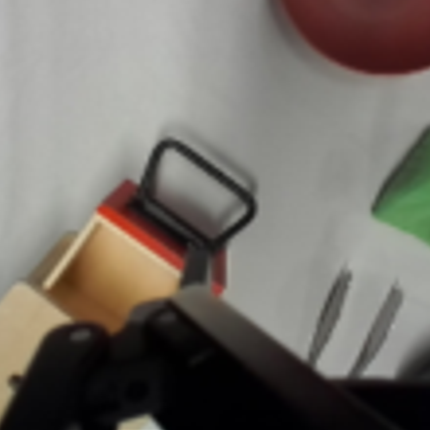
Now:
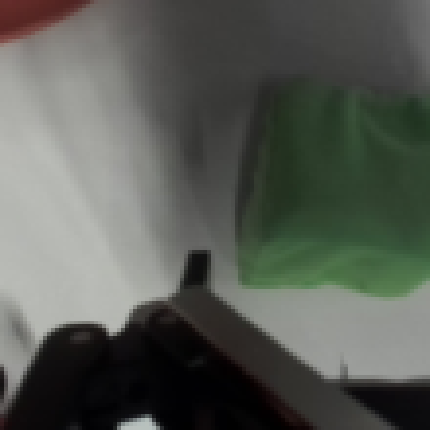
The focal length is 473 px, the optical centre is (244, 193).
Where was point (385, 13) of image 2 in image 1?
out of view
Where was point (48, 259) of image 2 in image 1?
[284, 165]
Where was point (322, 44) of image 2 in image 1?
out of view
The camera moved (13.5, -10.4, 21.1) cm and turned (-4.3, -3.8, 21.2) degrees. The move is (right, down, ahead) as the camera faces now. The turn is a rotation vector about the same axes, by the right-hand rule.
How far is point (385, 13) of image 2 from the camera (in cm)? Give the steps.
Match in image 1: out of view, so can't triangulate
Estimated depth ~ 18.0 cm
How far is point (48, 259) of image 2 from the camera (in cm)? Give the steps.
Match in image 1: (284, 165)
Lens distortion: small
Corrected for the turn = (284, 165) rotated by (4.3, 3.8, -21.2) degrees = (296, 111)
Parallax in x = 296 - 48 = 248 px
Pixels from centre = 296 - 244 = 52 px
Depth = (focal length * move right - pixels from centre * move ahead) / parallax = (473 * 13.5 - 52 * 21.1) / 248 = (6385.5 - 1097.2) / 248 = 5288.3 / 248 = 21.3 cm
